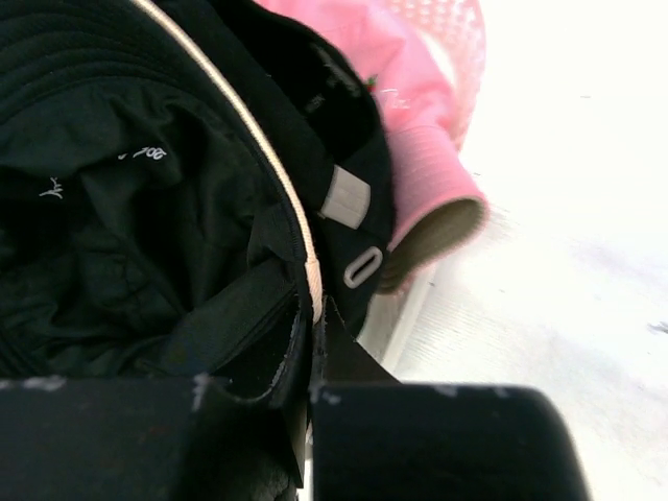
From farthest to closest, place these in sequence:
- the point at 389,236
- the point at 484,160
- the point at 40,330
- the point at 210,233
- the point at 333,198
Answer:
the point at 484,160
the point at 40,330
the point at 210,233
the point at 389,236
the point at 333,198

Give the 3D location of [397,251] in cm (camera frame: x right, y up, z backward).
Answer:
(3.7, 0.2, -23.1)

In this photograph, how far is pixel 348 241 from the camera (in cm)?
16.6

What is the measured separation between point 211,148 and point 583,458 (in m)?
0.342

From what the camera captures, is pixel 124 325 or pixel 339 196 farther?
pixel 124 325

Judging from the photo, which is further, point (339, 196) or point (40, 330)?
point (40, 330)

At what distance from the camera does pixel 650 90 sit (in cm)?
26.5

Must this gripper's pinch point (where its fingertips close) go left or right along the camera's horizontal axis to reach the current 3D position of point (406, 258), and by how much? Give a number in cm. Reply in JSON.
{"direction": "right", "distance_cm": 4.7}

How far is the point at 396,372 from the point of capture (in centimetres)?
34.1

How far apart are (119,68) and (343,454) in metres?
0.204

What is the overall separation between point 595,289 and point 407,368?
0.496 feet

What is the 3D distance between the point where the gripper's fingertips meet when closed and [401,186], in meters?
0.072

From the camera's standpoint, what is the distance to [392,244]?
184 mm

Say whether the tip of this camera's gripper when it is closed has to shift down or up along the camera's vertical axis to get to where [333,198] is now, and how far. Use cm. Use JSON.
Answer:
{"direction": "up", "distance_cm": 3.8}

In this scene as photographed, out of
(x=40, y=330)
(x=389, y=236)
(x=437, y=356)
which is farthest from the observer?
(x=437, y=356)

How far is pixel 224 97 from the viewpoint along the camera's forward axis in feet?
0.367

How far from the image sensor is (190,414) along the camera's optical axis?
3.2cm

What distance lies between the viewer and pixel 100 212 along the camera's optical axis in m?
0.219

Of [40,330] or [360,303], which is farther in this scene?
[40,330]

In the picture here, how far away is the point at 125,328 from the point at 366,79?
217 mm

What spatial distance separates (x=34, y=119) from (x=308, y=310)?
0.172 m

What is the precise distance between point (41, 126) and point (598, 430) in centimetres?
40.3

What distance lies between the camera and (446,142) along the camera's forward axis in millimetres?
201

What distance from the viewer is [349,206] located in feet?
0.525

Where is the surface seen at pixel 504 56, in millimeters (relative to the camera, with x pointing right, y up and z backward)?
(122, 140, -287)

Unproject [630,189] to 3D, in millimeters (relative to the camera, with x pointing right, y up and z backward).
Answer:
(203, 45, -275)

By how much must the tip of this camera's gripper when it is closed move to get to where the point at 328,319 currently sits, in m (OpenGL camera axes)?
(0.004, -0.001, 0.034)
